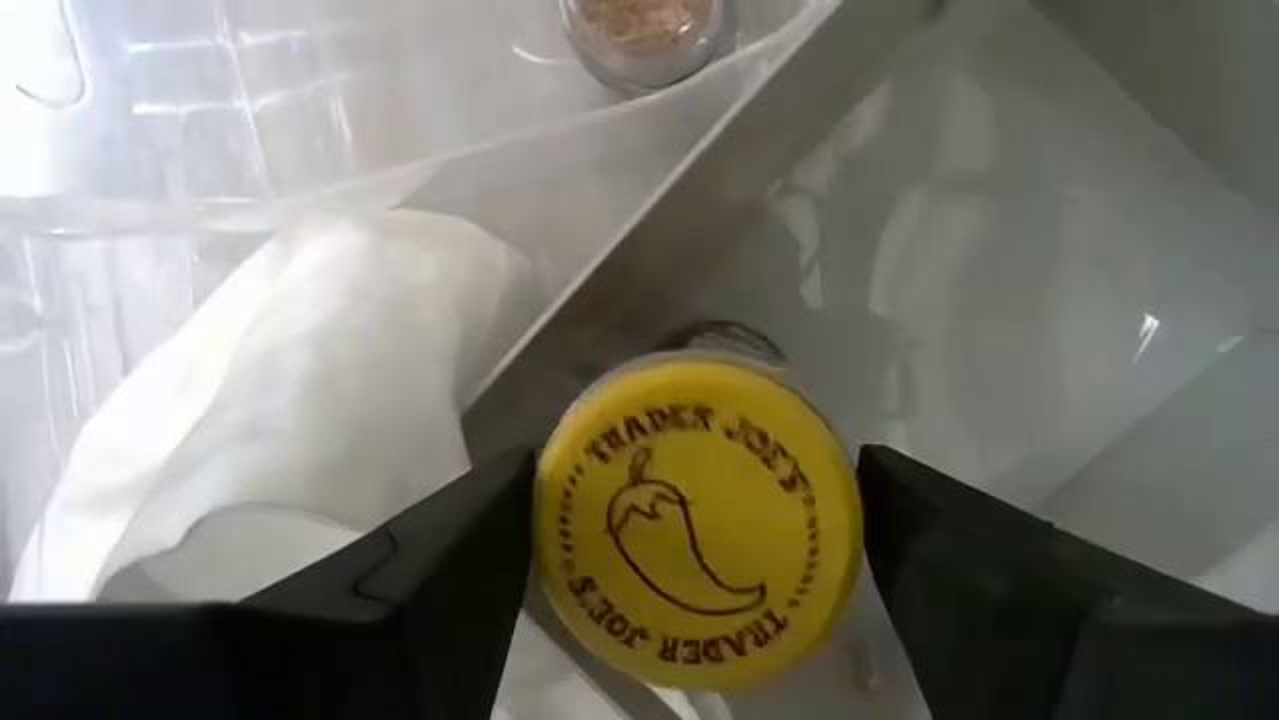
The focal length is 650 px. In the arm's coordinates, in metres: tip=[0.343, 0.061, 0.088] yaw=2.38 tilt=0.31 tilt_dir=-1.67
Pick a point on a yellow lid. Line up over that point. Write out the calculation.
Yellow lid: pixel (696, 515)
Spot straight below the gripper: (703, 478)
Gap right in the image ≈ 0.001 m
Gap up in the image ≈ 0.001 m
Image right, in the arm's axes = (cos(yaw), sin(yaw)) = (cos(2.38), sin(2.38)) = (-0.724, 0.690)
Image up, in the arm's axes = (-sin(yaw), cos(yaw)) = (-0.690, -0.724)
Move = gap right × image right + gap up × image up = 0.001 × (-0.724, 0.690) + 0.001 × (-0.690, -0.724) = (-0.001, 0.000) m
Goal = tip + move = (0.343, 0.061) + (-0.001, 0.000) = (0.342, 0.061) m
Distance to move = √((-0.001)² + 0.000²) = 0.001 m
Lined up to begin with (within 0.02 m)? 0.001 < 0.02, so yes
